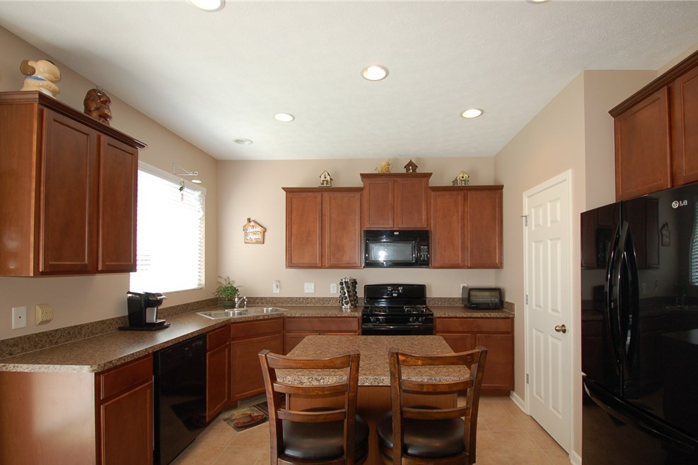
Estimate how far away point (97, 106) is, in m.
2.095
